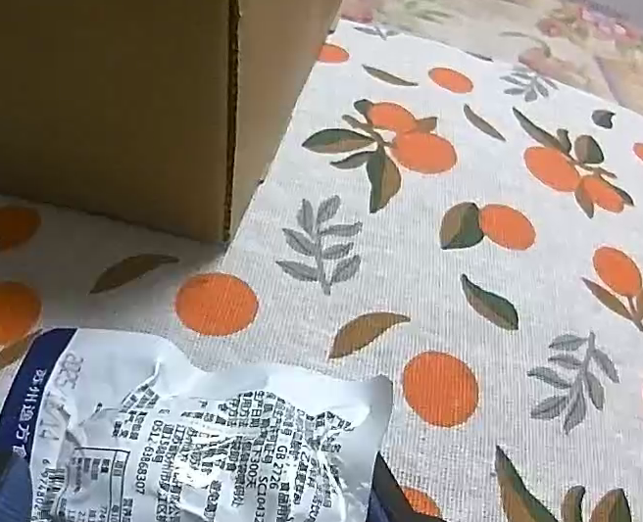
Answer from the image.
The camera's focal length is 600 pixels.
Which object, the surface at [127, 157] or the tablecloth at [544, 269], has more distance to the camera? the tablecloth at [544, 269]
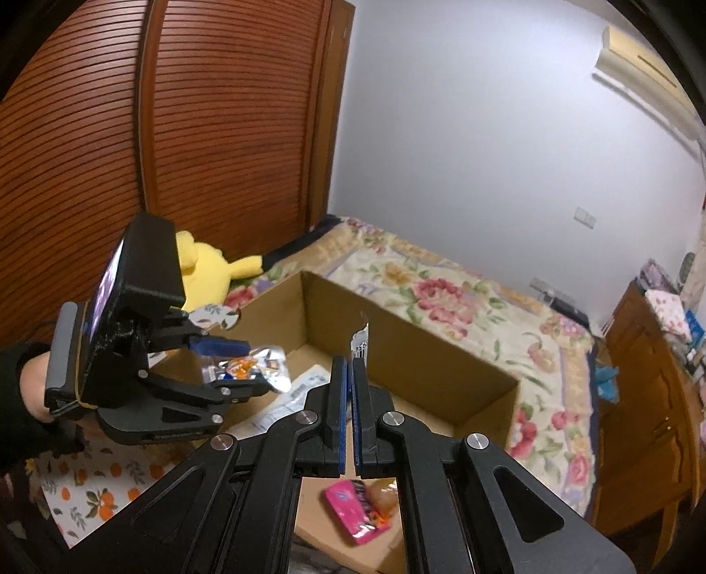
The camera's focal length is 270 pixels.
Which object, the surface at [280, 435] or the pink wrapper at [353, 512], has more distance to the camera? the pink wrapper at [353, 512]
